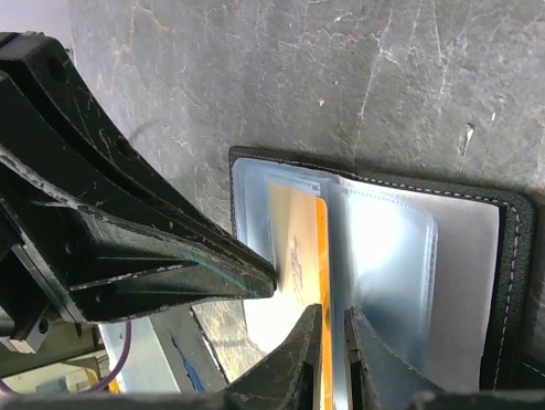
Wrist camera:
To center on the card holder at (483, 225), the arm must translate right.
